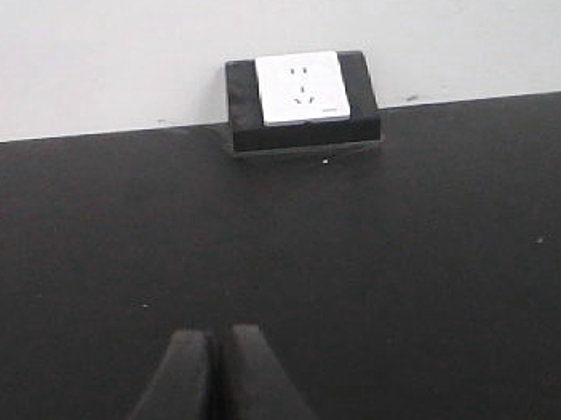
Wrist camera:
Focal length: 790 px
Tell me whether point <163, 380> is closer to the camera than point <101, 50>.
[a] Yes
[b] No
[a]

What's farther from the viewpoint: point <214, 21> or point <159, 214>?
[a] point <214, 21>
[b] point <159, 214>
[a]

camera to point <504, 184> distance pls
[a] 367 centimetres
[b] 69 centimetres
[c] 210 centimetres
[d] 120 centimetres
[b]

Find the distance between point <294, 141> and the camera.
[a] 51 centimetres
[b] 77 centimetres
[b]

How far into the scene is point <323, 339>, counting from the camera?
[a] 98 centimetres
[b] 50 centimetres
[b]

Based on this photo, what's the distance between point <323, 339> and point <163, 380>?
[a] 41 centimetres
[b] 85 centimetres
[a]

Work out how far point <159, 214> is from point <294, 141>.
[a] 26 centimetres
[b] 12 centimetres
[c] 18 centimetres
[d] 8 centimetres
[c]

